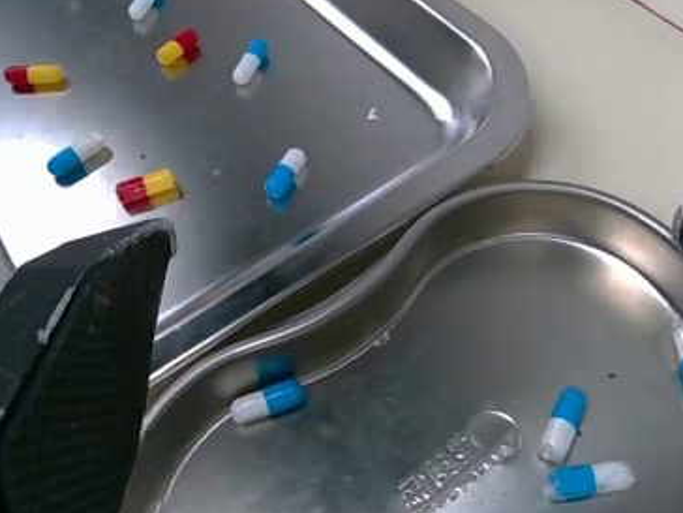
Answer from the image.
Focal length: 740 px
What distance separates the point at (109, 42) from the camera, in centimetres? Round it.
30 cm
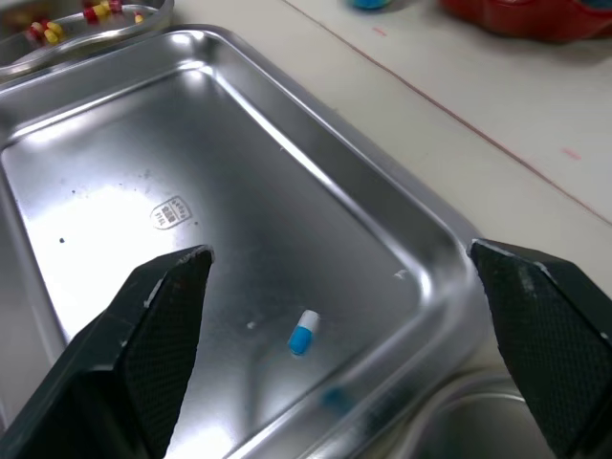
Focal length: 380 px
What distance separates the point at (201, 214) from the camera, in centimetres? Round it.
21 cm
